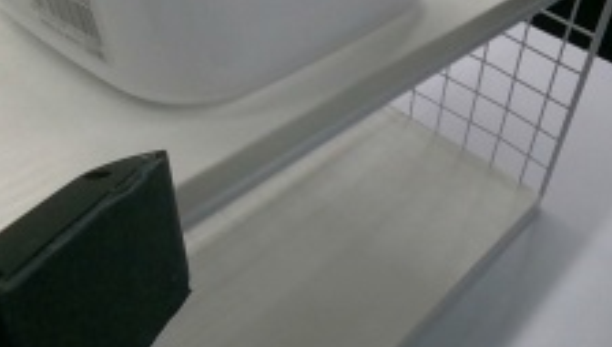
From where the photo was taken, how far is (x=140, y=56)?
0.489 feet

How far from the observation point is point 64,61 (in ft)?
0.589

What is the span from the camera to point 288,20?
15.9 centimetres

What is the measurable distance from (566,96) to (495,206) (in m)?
0.179

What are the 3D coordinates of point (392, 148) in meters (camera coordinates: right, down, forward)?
(0.064, -0.018, 0.433)

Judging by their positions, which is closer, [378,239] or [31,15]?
[31,15]

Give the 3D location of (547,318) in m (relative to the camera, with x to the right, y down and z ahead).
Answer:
(0.146, 0.088, 0.338)

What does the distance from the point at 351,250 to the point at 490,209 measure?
0.101 meters

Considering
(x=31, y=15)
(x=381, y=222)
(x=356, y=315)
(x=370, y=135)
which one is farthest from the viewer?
(x=370, y=135)

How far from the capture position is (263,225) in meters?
0.382

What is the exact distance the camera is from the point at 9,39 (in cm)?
18.8

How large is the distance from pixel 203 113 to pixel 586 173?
363mm

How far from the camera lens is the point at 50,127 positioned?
0.158 meters

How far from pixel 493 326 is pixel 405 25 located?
21.3 centimetres

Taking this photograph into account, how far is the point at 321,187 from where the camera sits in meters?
0.405

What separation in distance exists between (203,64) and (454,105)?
37.1cm

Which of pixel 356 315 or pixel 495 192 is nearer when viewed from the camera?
pixel 356 315

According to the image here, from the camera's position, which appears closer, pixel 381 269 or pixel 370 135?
pixel 381 269

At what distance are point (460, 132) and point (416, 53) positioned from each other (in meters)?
0.290

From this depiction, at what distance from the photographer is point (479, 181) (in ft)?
1.335

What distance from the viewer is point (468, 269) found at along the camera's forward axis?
351 millimetres

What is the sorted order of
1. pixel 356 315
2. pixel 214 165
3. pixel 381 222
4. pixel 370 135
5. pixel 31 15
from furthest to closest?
pixel 370 135 → pixel 381 222 → pixel 356 315 → pixel 31 15 → pixel 214 165

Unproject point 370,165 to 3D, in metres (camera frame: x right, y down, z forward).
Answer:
(0.047, -0.006, 0.422)
